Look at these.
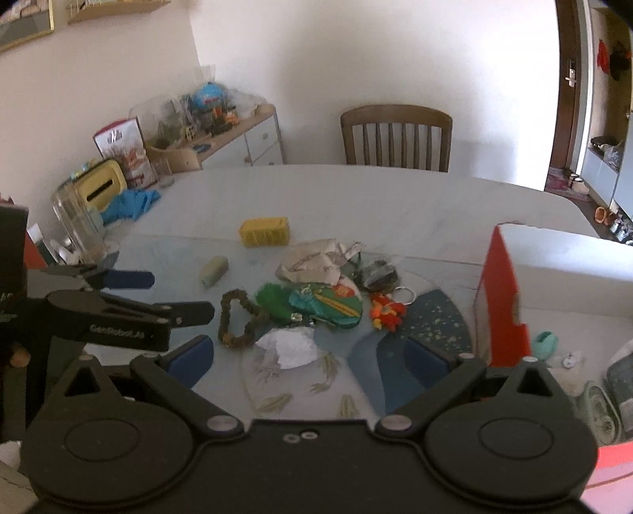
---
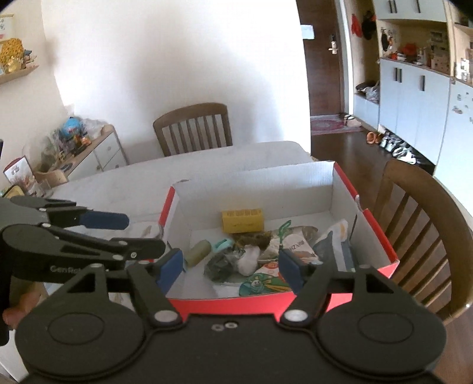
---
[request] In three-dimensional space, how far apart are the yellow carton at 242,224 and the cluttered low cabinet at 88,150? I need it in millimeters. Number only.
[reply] 1116
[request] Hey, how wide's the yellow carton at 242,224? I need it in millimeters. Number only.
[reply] 41
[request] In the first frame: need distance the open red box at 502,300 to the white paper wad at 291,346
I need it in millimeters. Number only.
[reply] 199
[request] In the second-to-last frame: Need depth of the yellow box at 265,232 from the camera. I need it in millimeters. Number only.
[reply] 432
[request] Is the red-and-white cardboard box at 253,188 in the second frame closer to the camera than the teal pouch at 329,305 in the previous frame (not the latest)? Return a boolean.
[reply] False
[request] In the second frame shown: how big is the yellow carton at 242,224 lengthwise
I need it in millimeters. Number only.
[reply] 71
